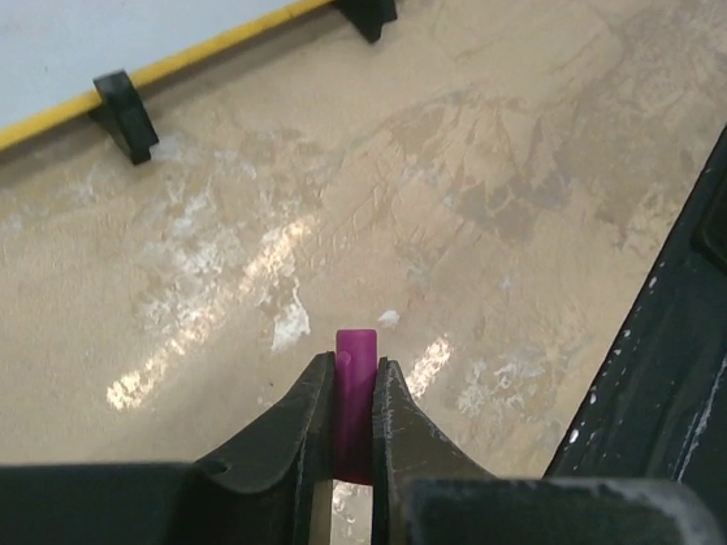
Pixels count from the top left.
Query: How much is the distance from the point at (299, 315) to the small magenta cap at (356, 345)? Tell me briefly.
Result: Around 10.6 centimetres.
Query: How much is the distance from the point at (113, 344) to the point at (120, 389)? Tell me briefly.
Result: Around 1.9 centimetres.
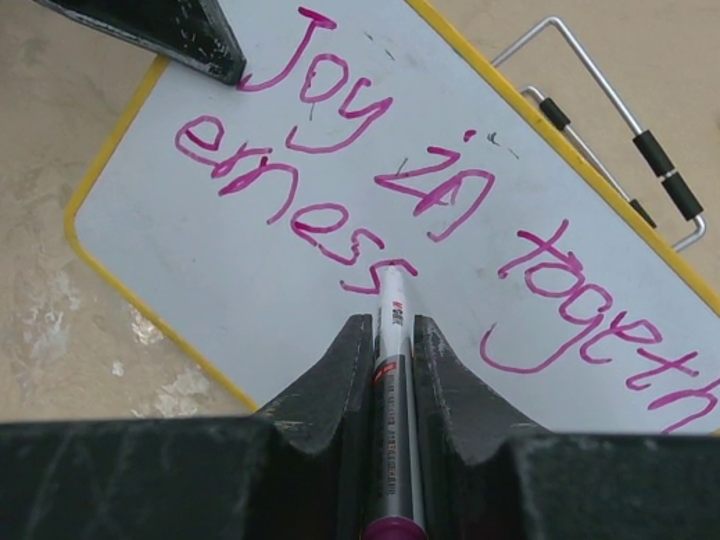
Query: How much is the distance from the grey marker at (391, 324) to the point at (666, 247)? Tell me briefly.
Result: Around 13.6 centimetres.
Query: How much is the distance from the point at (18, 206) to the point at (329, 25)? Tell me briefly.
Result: Around 25.8 centimetres.
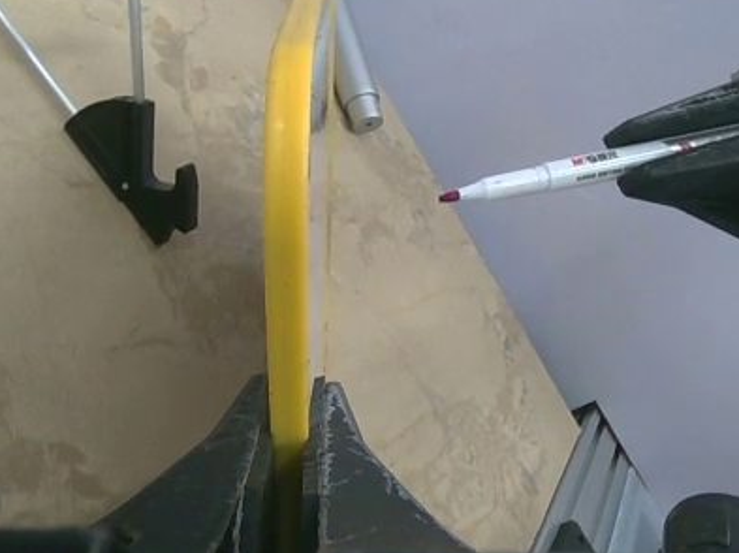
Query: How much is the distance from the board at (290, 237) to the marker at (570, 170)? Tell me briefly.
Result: Around 16.3 centimetres.
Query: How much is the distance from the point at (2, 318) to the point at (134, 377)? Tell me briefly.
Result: Around 5.9 centimetres.
